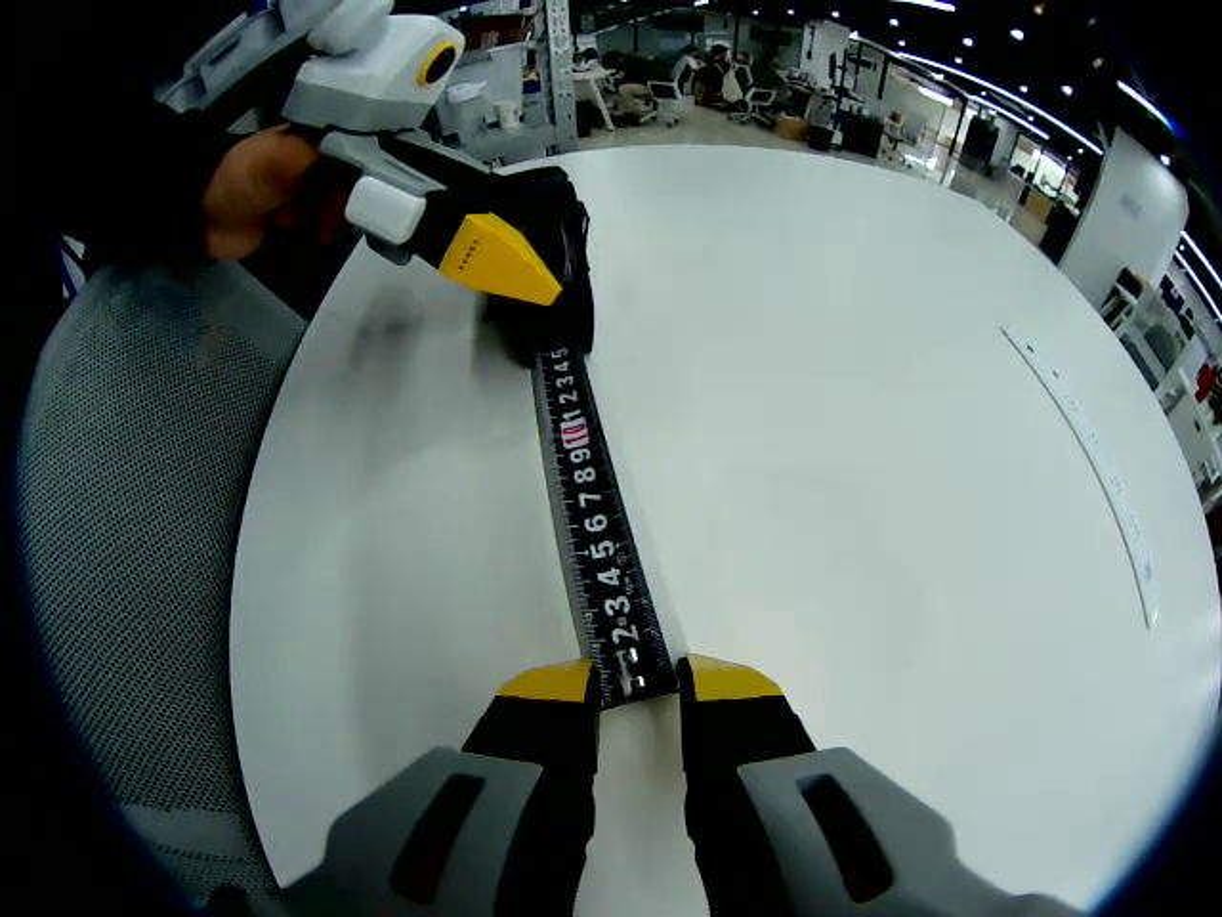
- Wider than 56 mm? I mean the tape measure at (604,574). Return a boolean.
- False
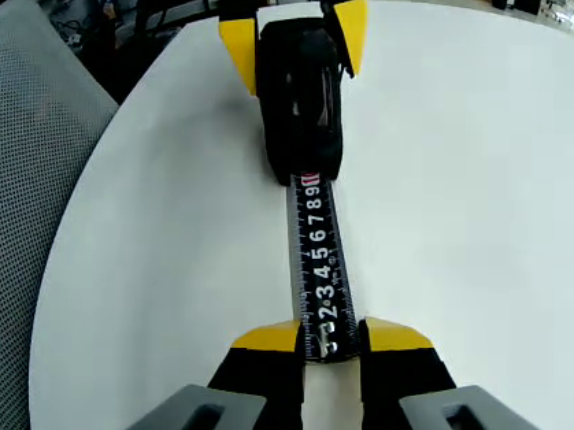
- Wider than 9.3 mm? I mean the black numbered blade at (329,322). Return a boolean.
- True
